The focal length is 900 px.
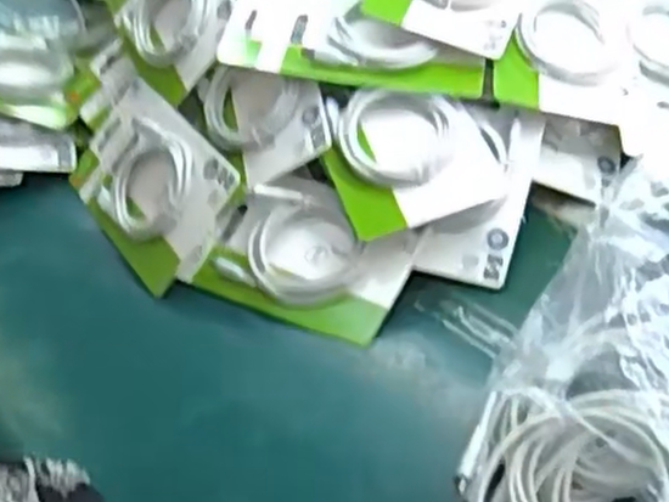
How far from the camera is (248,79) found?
0.683 m

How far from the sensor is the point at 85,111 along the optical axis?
75.6 centimetres

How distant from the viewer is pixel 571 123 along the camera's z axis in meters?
0.634

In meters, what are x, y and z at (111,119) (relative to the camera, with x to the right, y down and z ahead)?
(-0.178, -0.104, 0.726)

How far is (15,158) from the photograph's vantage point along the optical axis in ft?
2.416

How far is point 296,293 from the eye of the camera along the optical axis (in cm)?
58.6

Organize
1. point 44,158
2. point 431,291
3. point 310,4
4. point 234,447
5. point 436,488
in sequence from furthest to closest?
point 44,158 > point 310,4 > point 431,291 > point 234,447 > point 436,488

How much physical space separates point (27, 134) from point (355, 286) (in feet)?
1.090

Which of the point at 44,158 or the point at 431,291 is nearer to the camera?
the point at 431,291

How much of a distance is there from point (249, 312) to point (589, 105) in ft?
0.884

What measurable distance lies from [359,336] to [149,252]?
16.9cm

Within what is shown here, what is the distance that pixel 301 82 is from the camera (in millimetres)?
629

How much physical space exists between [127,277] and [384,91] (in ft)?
0.720

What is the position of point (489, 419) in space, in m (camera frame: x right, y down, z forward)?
(0.079, 0.086, 0.455)

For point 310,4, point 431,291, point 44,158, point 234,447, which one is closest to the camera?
point 234,447

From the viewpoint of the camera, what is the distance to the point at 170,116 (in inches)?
26.28

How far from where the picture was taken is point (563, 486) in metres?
0.433

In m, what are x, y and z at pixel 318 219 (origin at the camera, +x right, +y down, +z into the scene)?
(-0.011, -0.021, 0.613)

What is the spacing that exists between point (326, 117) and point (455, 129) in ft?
0.288

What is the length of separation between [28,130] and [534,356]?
472mm

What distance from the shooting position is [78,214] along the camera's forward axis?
67.7cm

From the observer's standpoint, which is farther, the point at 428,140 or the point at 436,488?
the point at 428,140

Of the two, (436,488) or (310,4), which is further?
(310,4)
